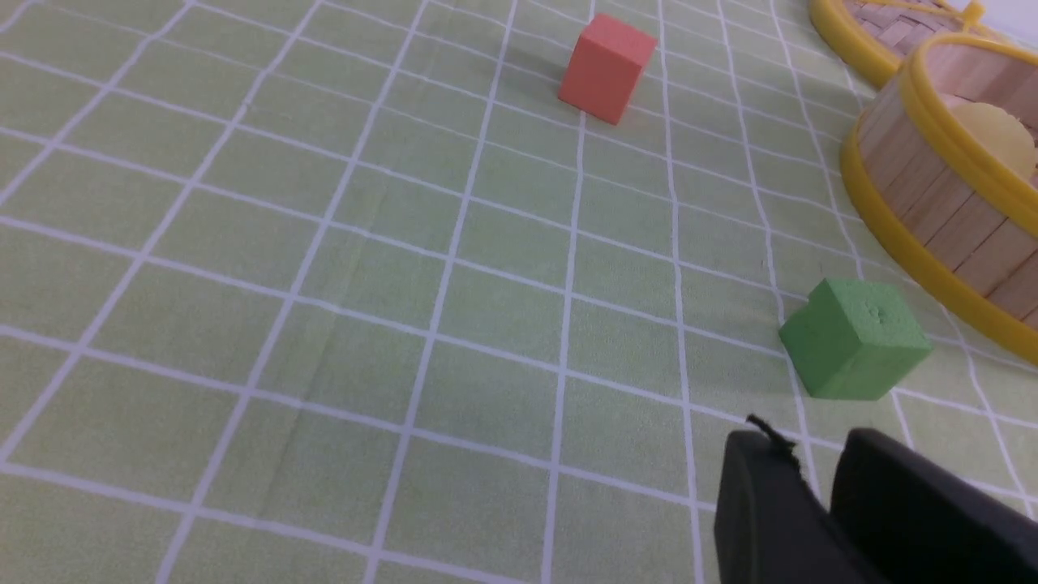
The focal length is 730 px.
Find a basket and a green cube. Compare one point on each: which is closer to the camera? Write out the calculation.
Basket: pixel (945, 205), depth ≈ 35.2 cm
Green cube: pixel (855, 341), depth ≈ 27.0 cm
Comparison: 27.0 < 35.2
Closer: green cube
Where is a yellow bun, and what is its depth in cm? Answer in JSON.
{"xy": [996, 128], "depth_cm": 37.8}
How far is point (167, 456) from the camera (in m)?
0.196
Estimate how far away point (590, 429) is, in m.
0.244
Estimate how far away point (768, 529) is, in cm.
8.5
